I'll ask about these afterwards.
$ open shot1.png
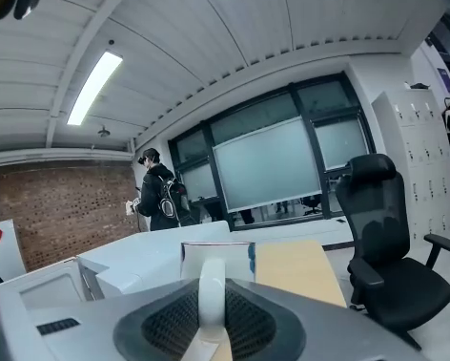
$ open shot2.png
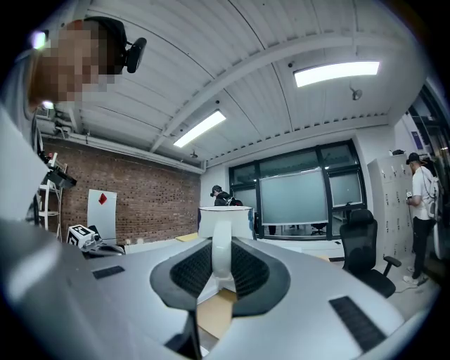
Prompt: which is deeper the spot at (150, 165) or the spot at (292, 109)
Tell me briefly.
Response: The spot at (150, 165) is further.

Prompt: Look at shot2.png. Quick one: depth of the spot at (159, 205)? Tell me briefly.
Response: Estimated at 2.61 m.

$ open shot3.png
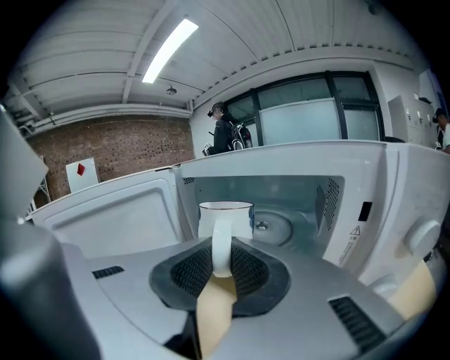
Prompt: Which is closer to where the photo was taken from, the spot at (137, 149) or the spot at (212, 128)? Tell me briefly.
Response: That's the spot at (137, 149).

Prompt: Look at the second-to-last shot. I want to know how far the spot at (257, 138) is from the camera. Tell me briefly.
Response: 2.46 m or so.

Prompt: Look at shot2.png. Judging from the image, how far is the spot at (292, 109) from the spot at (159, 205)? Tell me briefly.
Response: They're about 3.72 m apart.

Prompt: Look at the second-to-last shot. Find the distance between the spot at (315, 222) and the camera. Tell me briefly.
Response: It's 1.92 m away.

